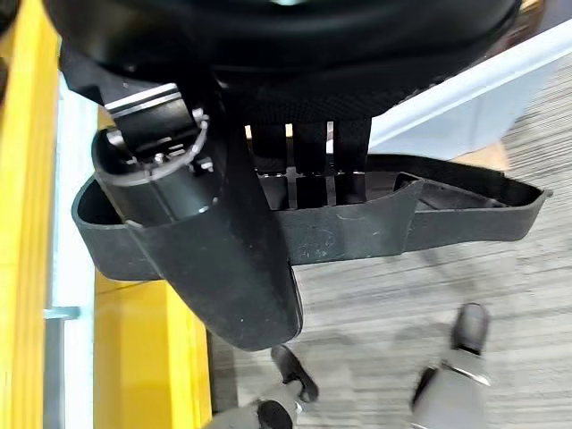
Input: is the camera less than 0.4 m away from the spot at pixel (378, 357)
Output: no
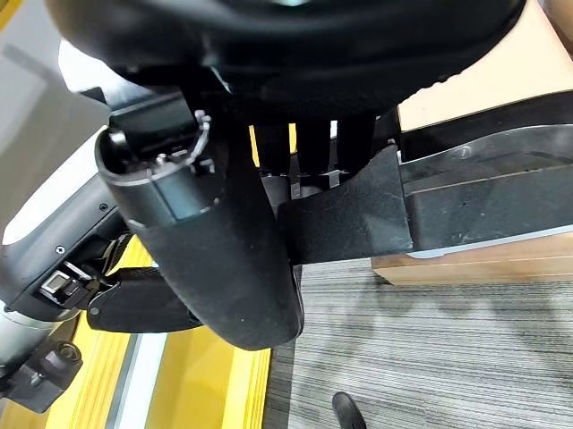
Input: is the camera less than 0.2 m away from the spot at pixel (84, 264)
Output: yes
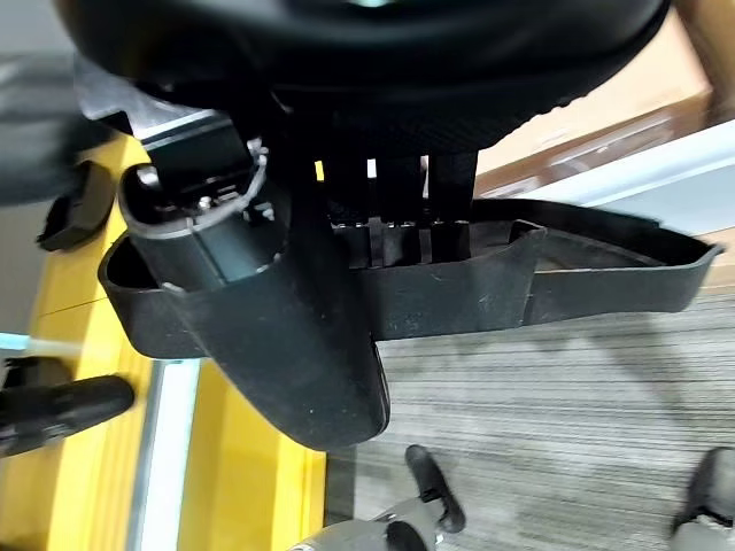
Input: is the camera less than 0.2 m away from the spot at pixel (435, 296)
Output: yes
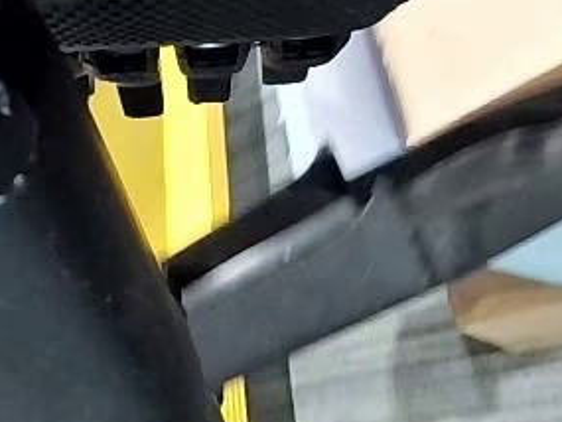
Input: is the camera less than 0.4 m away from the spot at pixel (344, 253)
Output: yes
